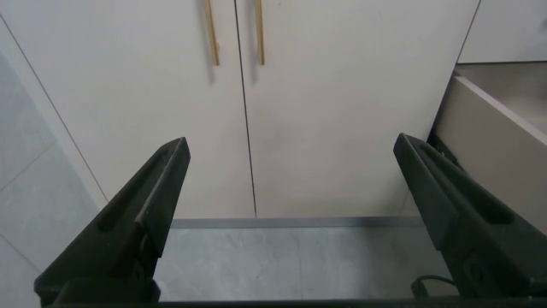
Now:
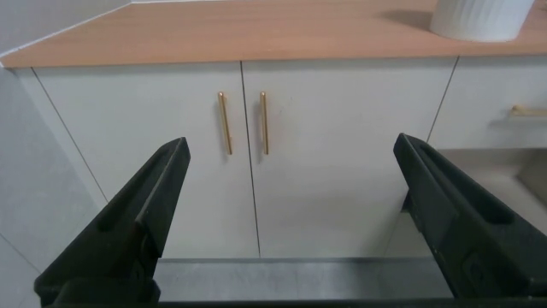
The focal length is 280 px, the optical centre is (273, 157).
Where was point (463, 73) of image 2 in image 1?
out of view
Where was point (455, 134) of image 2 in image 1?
[494, 42]
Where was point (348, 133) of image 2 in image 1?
[362, 38]
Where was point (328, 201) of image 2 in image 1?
[336, 139]
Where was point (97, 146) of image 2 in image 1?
[56, 58]
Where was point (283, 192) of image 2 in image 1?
[282, 125]
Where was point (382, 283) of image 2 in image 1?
[396, 248]
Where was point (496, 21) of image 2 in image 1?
out of view
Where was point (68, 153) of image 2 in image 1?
[21, 68]
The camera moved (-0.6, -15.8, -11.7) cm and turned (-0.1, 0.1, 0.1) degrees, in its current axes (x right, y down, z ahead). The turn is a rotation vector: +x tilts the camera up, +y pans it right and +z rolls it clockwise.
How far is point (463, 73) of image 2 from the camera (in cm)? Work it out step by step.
In image 1: out of view, so can't triangulate
Depth ~ 52.3 cm
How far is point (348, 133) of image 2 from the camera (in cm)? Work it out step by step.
In image 1: (362, 38)
Lens distortion: small
Corrected for the turn = (362, 38) rotated by (0.1, -0.1, -0.1) degrees = (361, 37)
Shift in y = 37 - 133 = -96 px
Pixels from centre = 37 - 157 = -120 px
Depth = (focal length * move down - pixels from centre * move ahead) / shift = (280 * (-15.8) - (-120) * (-11.7)) / (-96) = (-4424 - 1404) / (-96) = -5828 / (-96) = 60.7 cm
